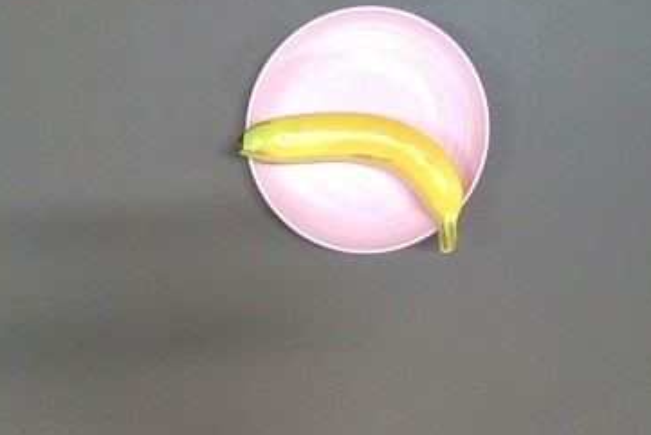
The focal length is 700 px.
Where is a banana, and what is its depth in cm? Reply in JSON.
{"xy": [321, 138], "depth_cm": 54.8}
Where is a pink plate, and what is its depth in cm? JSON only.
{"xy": [361, 58], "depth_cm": 57.0}
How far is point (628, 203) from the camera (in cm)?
60.3
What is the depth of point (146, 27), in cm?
57.2
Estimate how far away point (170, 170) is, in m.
0.598
